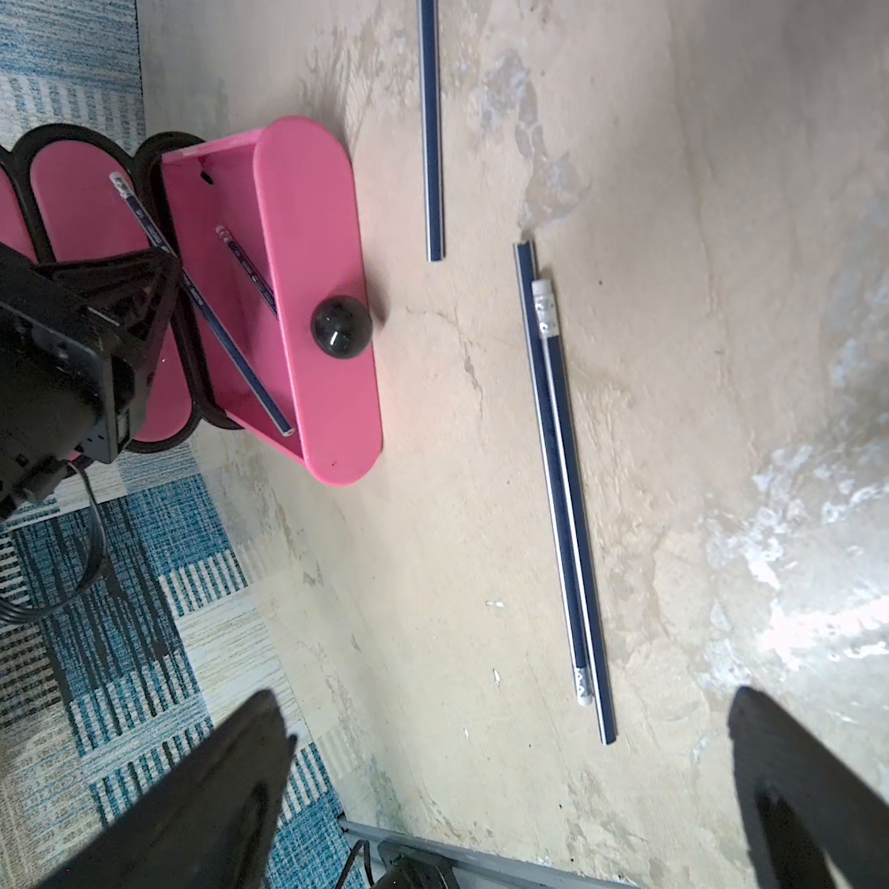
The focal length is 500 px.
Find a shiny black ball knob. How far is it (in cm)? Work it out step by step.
Pixel: (340, 316)
Edge pixels: (311, 327), (372, 327)
Size in pixels = 372 - 311 = 61 px
Real size ~ 3.0 cm
Depth = focal length * real size / size in pixels = 500 * 3.0 / 61 = 24.6 cm
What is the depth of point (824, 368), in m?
0.128
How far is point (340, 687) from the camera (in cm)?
55.3
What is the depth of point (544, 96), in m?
0.167
